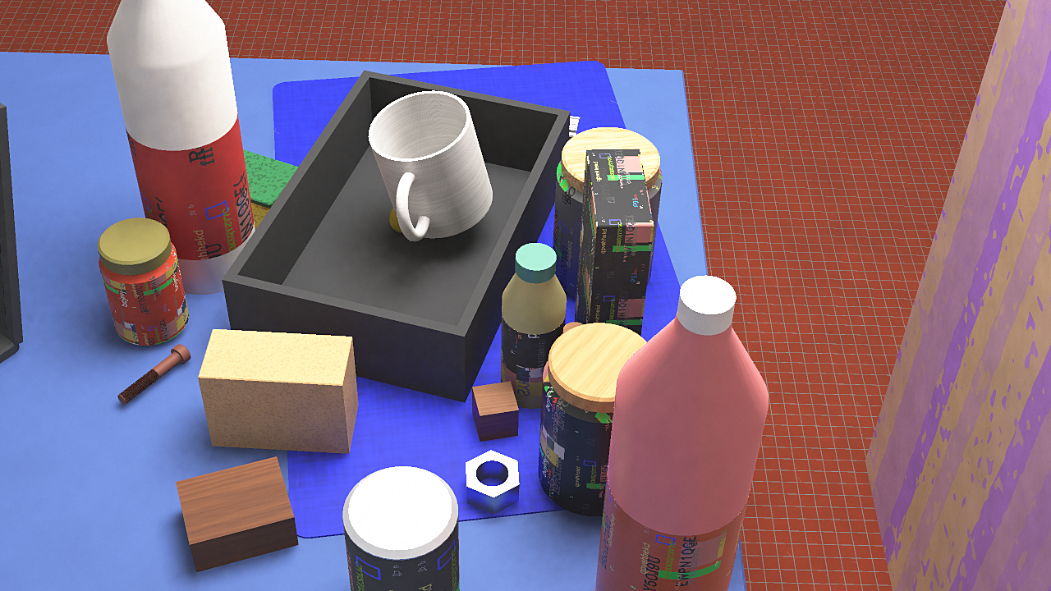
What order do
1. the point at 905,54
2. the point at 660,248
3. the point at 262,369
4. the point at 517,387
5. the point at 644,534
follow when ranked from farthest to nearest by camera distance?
the point at 905,54 > the point at 660,248 > the point at 517,387 > the point at 262,369 > the point at 644,534

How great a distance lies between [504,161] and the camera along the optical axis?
1.297m

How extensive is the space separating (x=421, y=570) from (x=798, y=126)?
1721mm

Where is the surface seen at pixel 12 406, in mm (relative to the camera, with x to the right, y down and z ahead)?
(-402, 87, 1078)

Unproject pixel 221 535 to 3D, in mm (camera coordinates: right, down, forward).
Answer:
(-211, 167, 955)

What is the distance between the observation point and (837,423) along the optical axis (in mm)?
1936

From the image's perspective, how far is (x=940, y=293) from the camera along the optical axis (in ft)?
5.158

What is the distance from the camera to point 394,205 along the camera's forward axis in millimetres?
1180

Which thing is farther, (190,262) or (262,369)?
(190,262)

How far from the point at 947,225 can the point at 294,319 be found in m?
0.815

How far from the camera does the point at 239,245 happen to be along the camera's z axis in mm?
1159

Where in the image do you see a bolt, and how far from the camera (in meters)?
[155,373], 1.092 meters

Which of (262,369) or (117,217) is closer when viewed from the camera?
(262,369)

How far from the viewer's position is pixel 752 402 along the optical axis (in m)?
0.769

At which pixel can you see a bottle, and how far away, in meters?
(682, 451), 0.762 meters

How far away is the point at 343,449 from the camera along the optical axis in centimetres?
104.6

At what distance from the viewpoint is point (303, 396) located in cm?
100.6

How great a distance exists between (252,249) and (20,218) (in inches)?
10.76

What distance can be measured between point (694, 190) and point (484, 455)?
0.392m
